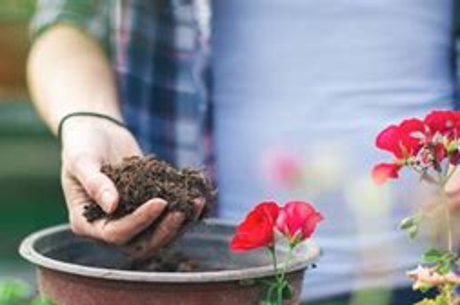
Prompt: Which object has the greater depth, the spot at pixel (310, 88) or the pot rim located at (135, 276)?
Response: The spot at pixel (310, 88).

Prompt: Checking: how far is the spot at pixel (299, 137) from my camera right now?
Response: 7.1 feet.

Prompt: Please report the distance between the lens and the spot at pixel (90, 80).
Response: 6.8 feet.

Prompt: Give me the direct distance from the spot at pixel (310, 88) to the pot rim located at (135, 276).
Response: 1.8 feet.

Prompt: What distance separates the spot at pixel (439, 78) from the camera?
Response: 7.2 feet.

Prompt: how far apart the spot at pixel (439, 78) and the spot at pixel (299, 137)
Response: 0.6 feet.

